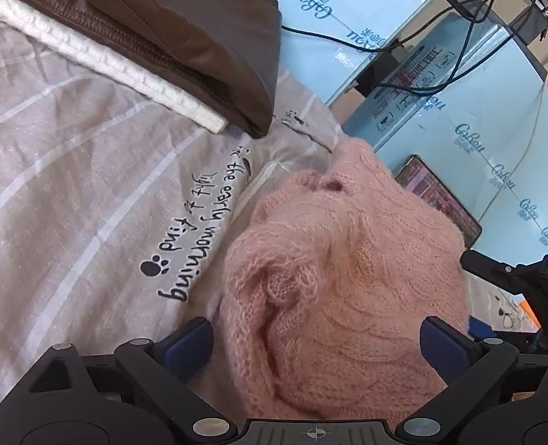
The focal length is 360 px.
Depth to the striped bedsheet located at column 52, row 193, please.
Roughly 136 millimetres
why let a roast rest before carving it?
Resting lets the juices settle so less runs out when you slice it.
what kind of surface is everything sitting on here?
a bed with a striped, printed sheet
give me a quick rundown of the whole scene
A crumpled pink knit garment lies on a greyish striped sheet with printed lettering and a paw print, with black gripper parts along the bottom edge. A brown item with a white edge is at the top left. Light blue wrapped items with printed text, black cables and a phone-like device are at the top right.
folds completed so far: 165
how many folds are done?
165 folds
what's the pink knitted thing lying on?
the striped bedsheet
